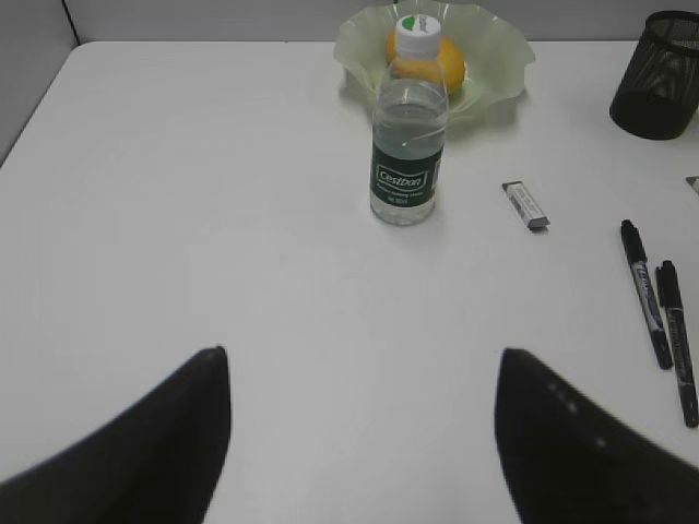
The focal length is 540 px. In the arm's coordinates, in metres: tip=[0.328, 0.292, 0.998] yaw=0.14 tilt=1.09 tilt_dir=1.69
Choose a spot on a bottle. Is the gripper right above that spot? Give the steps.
Bottle: at (411, 109)
Spot straight below the gripper: below the picture
Gap right in the picture: about 0.045 m
Gap up in the picture: about 0.284 m
Picture right, in the arm's axes = (cos(yaw), sin(yaw)) = (cos(0.14), sin(0.14)) = (0.990, 0.140)
Picture up, in the arm's axes = (-sin(yaw), cos(yaw)) = (-0.140, 0.990)
Move = gap right * picture right + gap up * picture up = 0.045 * (0.990, 0.140) + 0.284 * (-0.140, 0.990) = (0.005, 0.287) m
Target = tip + move = (0.328, 0.292) + (0.005, 0.287) = (0.333, 0.579) m
Length of the move = sqrt(0.005^2 + 0.287^2) = 0.287 m
Lined up (within 0.02 m)? 0.287 >= 0.02, so no
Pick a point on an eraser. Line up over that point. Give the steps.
Eraser: at (520, 197)
Spot straight below the gripper: below the picture
Gap right in the picture: about 0.160 m
Gap up in the picture: about 0.306 m
Picture right, in the arm's axes = (cos(yaw), sin(yaw)) = (cos(0.14), sin(0.14)) = (0.990, 0.140)
Picture up, in the arm's axes = (-sin(yaw), cos(yaw)) = (-0.140, 0.990)
Move = gap right * picture right + gap up * picture up = 0.160 * (0.990, 0.140) + 0.306 * (-0.140, 0.990) = (0.116, 0.325) m
Target = tip + move = (0.328, 0.292) + (0.116, 0.325) = (0.444, 0.617) m
Length of the move = sqrt(0.116^2 + 0.325^2) = 0.345 m
Lined up before the move (within 0.02 m)? 0.345 >= 0.02, so no
